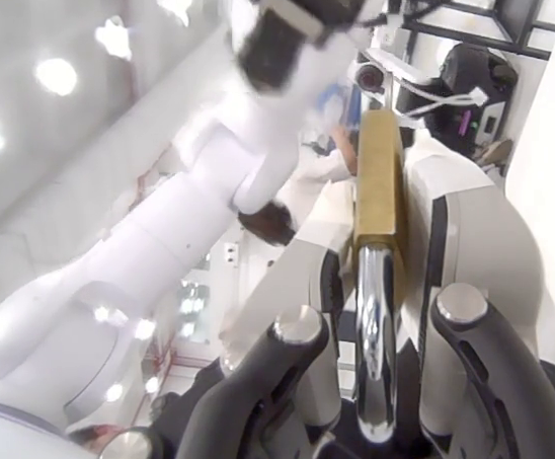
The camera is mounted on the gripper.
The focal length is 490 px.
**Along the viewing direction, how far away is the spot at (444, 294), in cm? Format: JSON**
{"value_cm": 8.1}

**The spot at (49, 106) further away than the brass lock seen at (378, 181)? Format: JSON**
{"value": true}

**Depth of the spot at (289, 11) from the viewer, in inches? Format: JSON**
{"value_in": 8.4}

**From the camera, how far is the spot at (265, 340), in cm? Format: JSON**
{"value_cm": 8.2}

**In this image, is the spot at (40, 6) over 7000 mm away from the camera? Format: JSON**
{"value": false}

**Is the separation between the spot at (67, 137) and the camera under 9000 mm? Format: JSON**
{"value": true}

